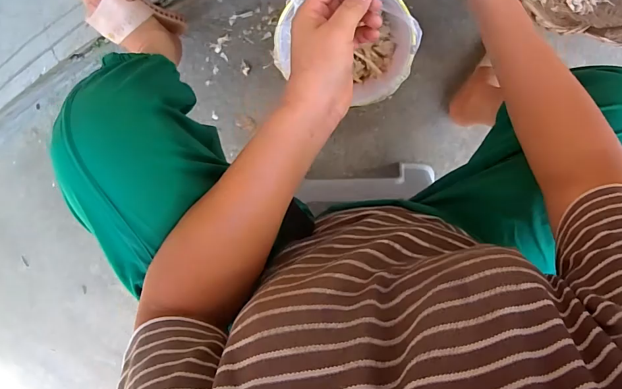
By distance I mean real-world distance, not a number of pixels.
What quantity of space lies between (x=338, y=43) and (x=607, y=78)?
0.291m

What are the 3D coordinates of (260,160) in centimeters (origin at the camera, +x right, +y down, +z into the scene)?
(-3.9, -2.6, 31.5)

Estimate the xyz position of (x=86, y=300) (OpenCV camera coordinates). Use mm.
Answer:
(-706, 343, 1097)

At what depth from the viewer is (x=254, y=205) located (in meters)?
0.319

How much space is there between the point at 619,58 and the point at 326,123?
0.883 m

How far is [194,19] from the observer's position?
2.456ft

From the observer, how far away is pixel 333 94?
30.8cm

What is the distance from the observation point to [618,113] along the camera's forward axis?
32.0 centimetres

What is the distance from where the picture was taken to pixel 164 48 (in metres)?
0.616

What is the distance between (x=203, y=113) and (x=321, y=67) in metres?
0.586

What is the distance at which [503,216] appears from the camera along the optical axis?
43.7 centimetres

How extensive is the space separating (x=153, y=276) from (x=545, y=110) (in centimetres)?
37.9

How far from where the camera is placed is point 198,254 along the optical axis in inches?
12.42

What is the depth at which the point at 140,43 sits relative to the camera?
602 millimetres

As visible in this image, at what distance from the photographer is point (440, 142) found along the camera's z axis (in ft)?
2.699

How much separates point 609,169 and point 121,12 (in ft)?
2.245

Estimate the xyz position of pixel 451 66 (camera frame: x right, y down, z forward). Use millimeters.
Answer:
(284, -261, 767)
